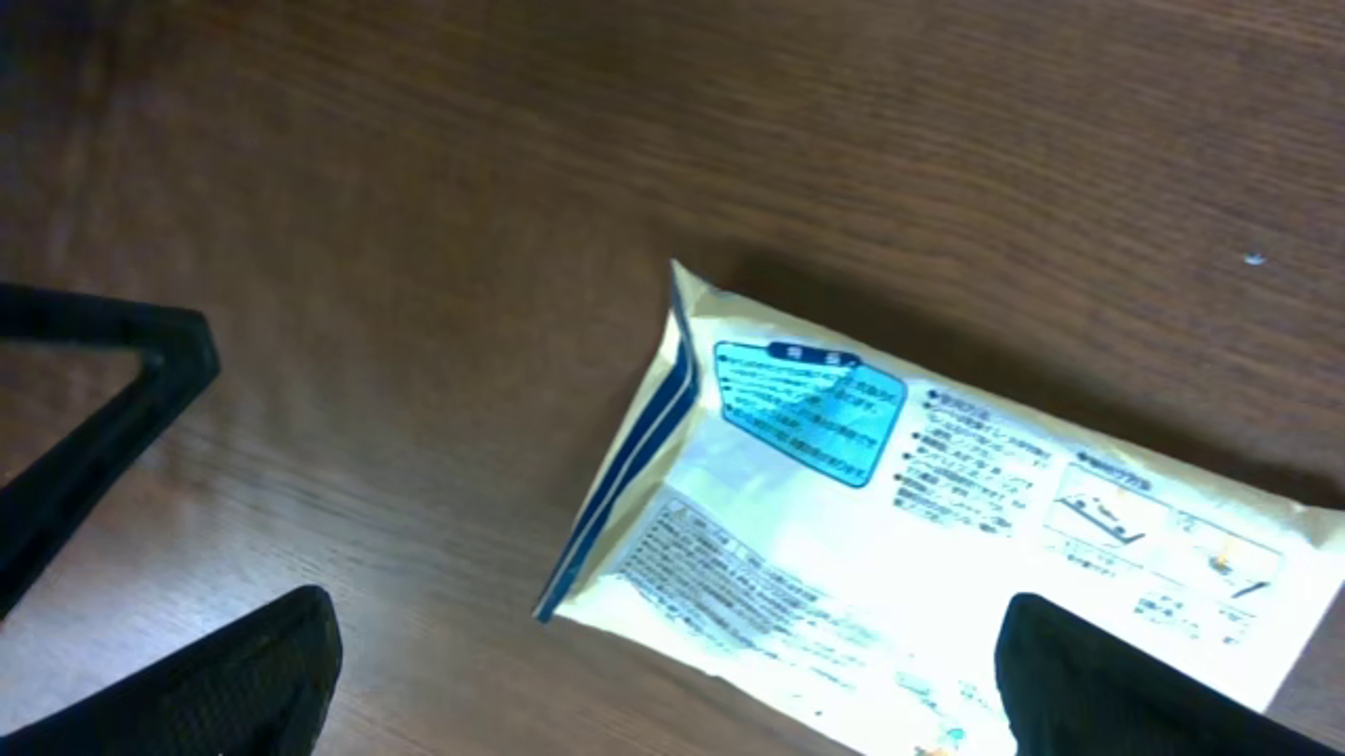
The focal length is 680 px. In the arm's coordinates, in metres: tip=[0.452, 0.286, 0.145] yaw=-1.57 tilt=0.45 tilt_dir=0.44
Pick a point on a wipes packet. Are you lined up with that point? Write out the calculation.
Wipes packet: pixel (837, 500)
Where the gripper would land: (746, 482)
Error right in the image: about 0.027 m
Error up in the image: about -0.004 m
Image right, in the arm's axes = (cos(yaw), sin(yaw)) = (cos(-1.57), sin(-1.57)) = (0.001, -1.000)
Image up, in the arm's axes = (-sin(yaw), cos(yaw)) = (1.000, 0.001)
Move = error right * image right + error up * image up = 0.027 * (0.001, -1.000) + (-0.004) * (1.000, 0.001) = (-0.004, -0.027) m
New position = tip + move = (0.452, 0.286) + (-0.004, -0.027) = (0.448, 0.259) m
Distance to move = sqrt((-0.004)^2 + (-0.027)^2) = 0.027 m
Lined up (within 0.02 m)? 0.027 >= 0.02, so no
